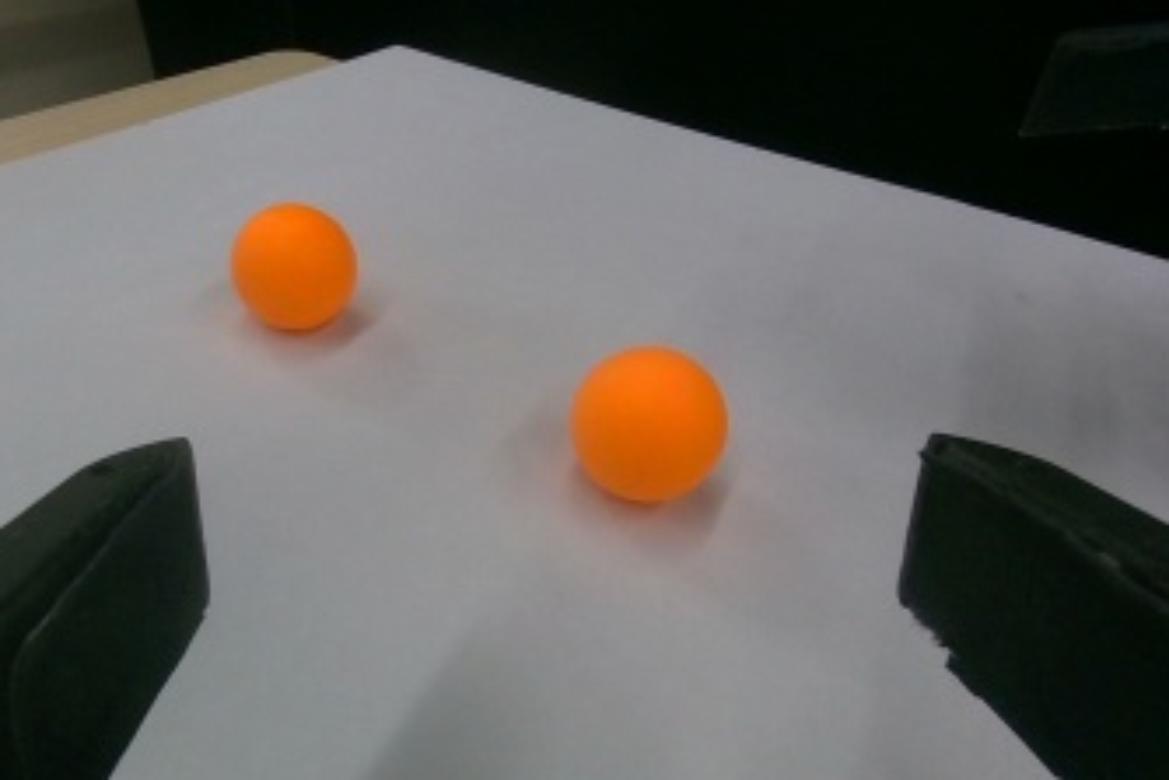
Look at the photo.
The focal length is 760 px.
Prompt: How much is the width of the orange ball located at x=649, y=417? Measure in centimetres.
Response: 3.8

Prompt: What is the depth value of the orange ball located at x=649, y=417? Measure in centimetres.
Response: 18.1

